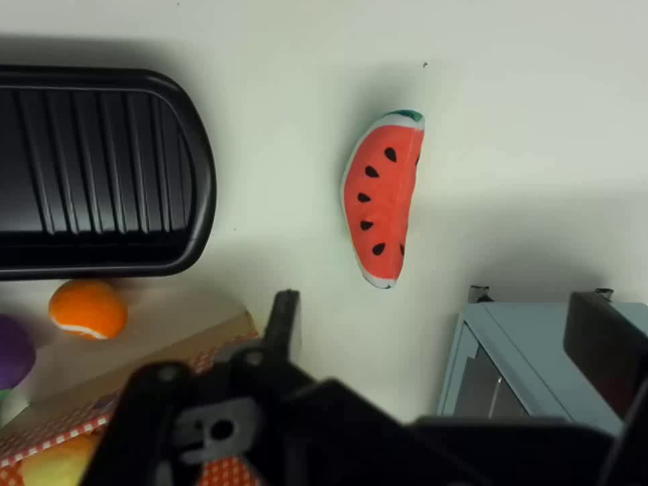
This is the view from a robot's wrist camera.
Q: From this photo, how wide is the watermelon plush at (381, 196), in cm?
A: 5.5 cm
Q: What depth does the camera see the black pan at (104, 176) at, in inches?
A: 14.7 in
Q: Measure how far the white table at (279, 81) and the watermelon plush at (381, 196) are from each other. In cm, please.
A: 11.4 cm
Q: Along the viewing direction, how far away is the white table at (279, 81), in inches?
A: 14.5 in
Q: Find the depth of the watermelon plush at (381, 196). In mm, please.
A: 373 mm
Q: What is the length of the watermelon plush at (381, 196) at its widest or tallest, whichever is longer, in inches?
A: 5.1 in
